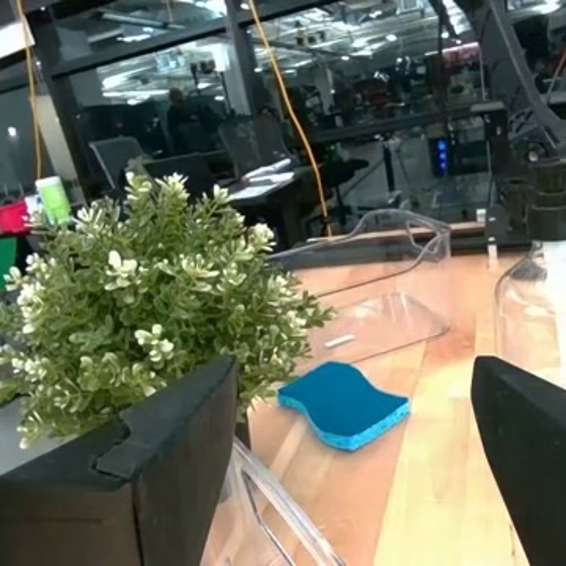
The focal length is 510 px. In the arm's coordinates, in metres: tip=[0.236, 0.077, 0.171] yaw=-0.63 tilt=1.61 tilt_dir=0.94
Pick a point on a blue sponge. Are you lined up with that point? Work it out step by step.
Blue sponge: pixel (351, 411)
Going straight down, the gripper lands: below the image
Offset right in the image ≈ -0.010 m
Offset up in the image ≈ 0.262 m
Image right, in the arm's axes = (cos(yaw), sin(yaw)) = (cos(-0.63), sin(-0.63)) = (0.808, -0.589)
Image up, in the arm's axes = (-sin(yaw), cos(yaw)) = (0.589, 0.808)
Move = offset right · image right + offset up · image up = -0.010 · (0.808, -0.589) + 0.262 · (0.589, 0.808) = (0.146, 0.218) m
New position = tip + move = (0.236, 0.077) + (0.146, 0.218) = (0.382, 0.295) m
Distance to move = √(0.146² + 0.218²) = 0.262 m
Lined up (within 0.02 m)? 0.262 ≥ 0.02, so no
